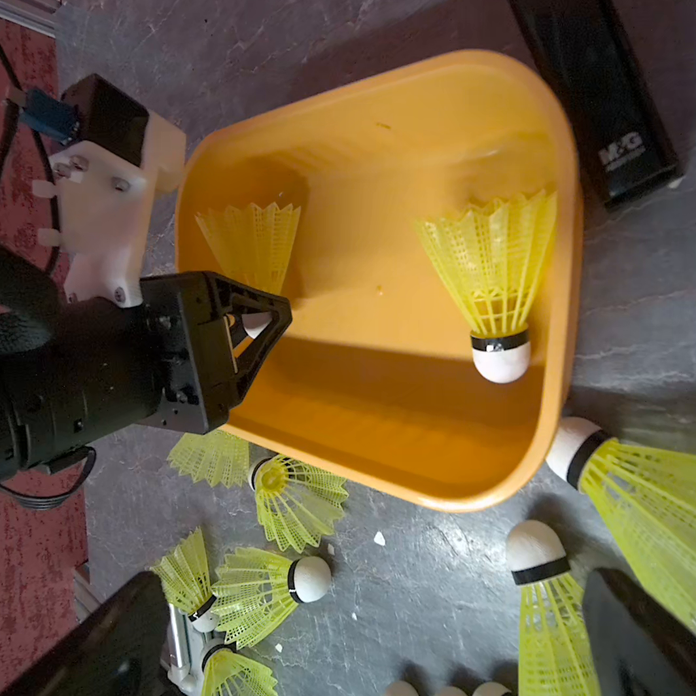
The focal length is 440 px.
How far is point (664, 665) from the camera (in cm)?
6.8
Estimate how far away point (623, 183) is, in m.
0.16
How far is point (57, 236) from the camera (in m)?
0.18
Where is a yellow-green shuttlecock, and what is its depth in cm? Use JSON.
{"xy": [265, 583], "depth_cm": 31.2}
